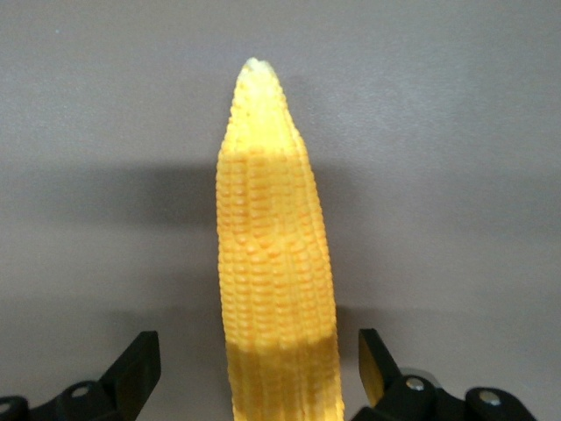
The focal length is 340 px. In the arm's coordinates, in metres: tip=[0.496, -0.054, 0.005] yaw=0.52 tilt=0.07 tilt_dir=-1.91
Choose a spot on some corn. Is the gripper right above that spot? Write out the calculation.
Corn: pixel (277, 298)
Spot straight below the gripper: (260, 335)
Gap right in the image ≈ 0.011 m
Gap up in the image ≈ 0.031 m
Image right, in the arm's axes = (cos(yaw), sin(yaw)) = (cos(0.52), sin(0.52)) = (0.868, 0.497)
Image up, in the arm's axes = (-sin(yaw), cos(yaw)) = (-0.497, 0.868)
Move = gap right × image right + gap up × image up = 0.011 × (0.868, 0.497) + 0.031 × (-0.497, 0.868) = (-0.006, 0.032) m
Goal = tip + move = (0.496, -0.054) + (-0.006, 0.032) = (0.490, -0.022) m
Distance to move = √((-0.006)² + 0.032²) = 0.033 m
Lined up (within 0.02 m)? 0.033 ≥ 0.02, so no
